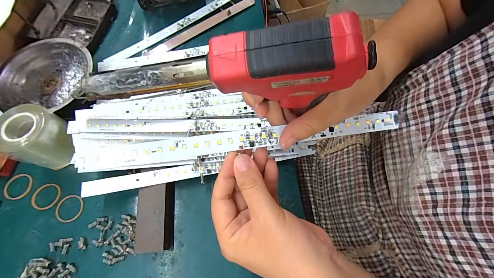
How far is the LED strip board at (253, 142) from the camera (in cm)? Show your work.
Endpoints: (75, 160), (398, 123)
Real size ≈ 28.9 cm
Size in pixels = √((398 - 75)² + (160 - 123)²) = 325 px
Focal length ≈ 220 px
Distance = focal length · real size / size in pixels = 220 · 28.9 / 325 = 19.6 cm
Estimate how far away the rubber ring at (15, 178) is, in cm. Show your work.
Endpoints: (4, 186), (32, 186)
Real size ≈ 3.6 cm
Size in pixels = 32 - 4 = 28 px
Distance = focal length · real size / size in pixels = 220 · 3.6 / 28 = 28.3 cm
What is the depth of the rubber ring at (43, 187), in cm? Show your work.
Endpoints: (31, 196), (60, 196)
Real size ≈ 3.6 cm
Size in pixels = 60 - 31 = 29 px
Distance = focal length · real size / size in pixels = 220 · 3.6 / 29 = 27.3 cm
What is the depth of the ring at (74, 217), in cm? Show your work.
Endpoints: (55, 208), (83, 208)
Real size ≈ 3.5 cm
Size in pixels = 83 - 55 = 28 px
Distance = focal length · real size / size in pixels = 220 · 3.5 / 28 = 27.5 cm
